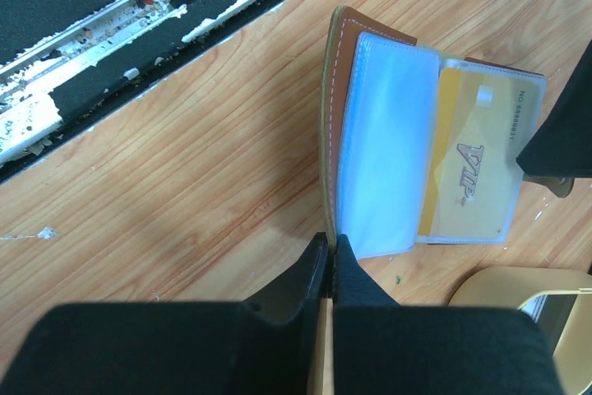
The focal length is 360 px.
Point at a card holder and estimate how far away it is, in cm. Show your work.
Location: (393, 85)
Opposite edges: (370, 256), (399, 43)
Apparent size = sqrt((399 - 370)^2 + (256 - 43)^2) = 215 px
Real size: about 9.0 cm
Distance = focal length * real size / apparent size = 360 * 9.0 / 215 = 15.1 cm
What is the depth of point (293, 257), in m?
0.17
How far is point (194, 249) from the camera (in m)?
0.14
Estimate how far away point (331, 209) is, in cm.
13.6
